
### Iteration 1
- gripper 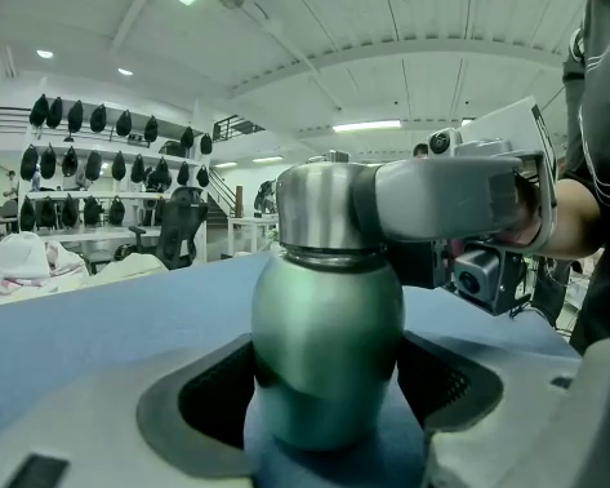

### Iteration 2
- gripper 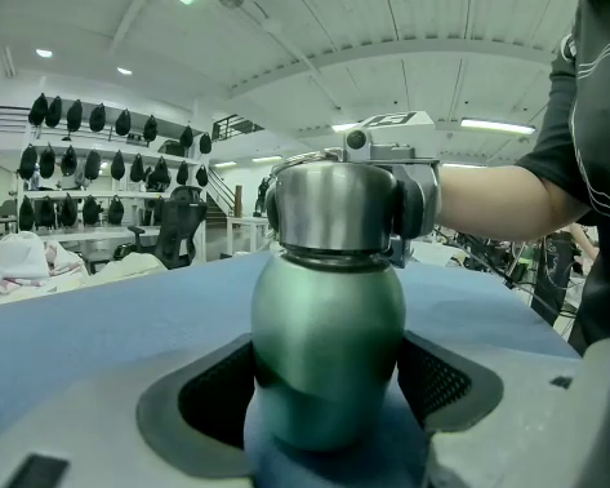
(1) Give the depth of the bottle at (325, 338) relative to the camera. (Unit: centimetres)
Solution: 7 cm
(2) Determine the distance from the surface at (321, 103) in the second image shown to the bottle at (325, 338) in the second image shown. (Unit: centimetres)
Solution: 392 cm
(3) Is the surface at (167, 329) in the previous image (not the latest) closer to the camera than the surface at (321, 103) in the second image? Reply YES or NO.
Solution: YES
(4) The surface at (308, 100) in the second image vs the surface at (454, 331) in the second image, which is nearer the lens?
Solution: the surface at (454, 331) in the second image
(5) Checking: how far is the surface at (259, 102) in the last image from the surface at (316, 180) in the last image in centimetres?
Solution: 407 cm
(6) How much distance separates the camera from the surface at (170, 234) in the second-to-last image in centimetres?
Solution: 154 cm
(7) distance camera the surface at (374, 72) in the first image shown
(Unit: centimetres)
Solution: 198 cm
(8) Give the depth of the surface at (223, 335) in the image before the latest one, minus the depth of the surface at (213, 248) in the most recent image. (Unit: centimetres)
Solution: -326 cm
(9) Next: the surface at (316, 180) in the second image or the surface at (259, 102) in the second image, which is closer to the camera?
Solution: the surface at (316, 180) in the second image
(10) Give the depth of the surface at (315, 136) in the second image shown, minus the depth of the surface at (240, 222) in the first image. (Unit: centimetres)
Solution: 150 cm
